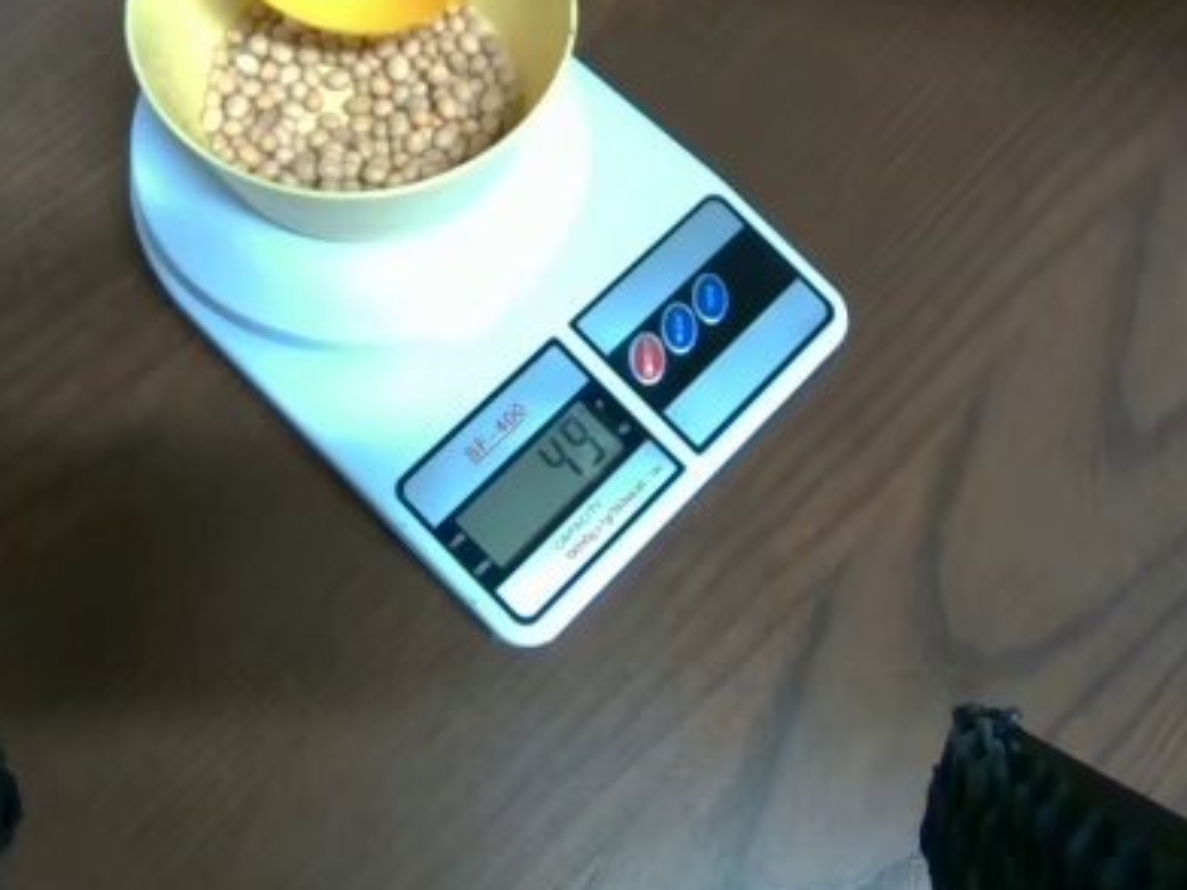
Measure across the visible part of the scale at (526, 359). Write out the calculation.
Physical span ~ 14.9 cm
Edge pixels: (294, 423), (619, 98)
Span in pixels = sqrt((619 - 294)**2 + (423 - 98)**2) = 460 px
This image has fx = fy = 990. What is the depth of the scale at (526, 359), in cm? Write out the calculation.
Distance from the camera = focal length * physical span / span in pixels = 990 * 14.9 / 460 = 32.1 cm
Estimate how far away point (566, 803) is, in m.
0.273
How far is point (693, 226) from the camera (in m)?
0.310
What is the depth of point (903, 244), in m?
0.334
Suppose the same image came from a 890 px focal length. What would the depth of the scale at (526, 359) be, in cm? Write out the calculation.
Distance from the camera = focal length * physical span / span in pixels = 890 * 14.9 / 460 = 28.8 cm
